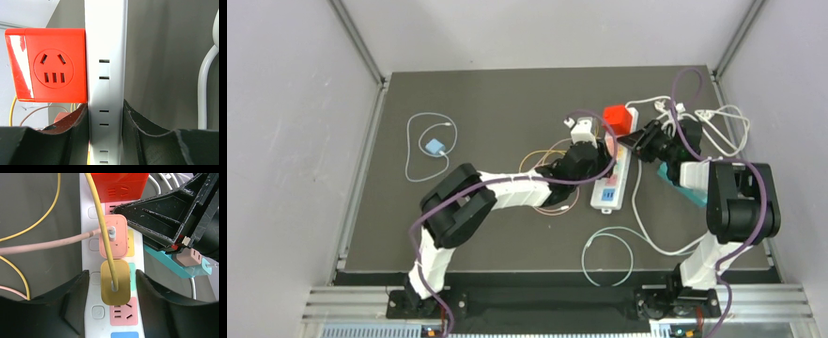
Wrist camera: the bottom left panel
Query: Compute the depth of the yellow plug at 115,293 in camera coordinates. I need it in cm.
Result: 12.7 cm
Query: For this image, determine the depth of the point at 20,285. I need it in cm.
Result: 17.4 cm
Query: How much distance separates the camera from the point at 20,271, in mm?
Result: 178 mm
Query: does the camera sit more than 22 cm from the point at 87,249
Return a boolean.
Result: false
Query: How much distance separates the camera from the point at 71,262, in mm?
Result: 216 mm
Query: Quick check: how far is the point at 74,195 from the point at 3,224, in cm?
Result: 12.2 cm
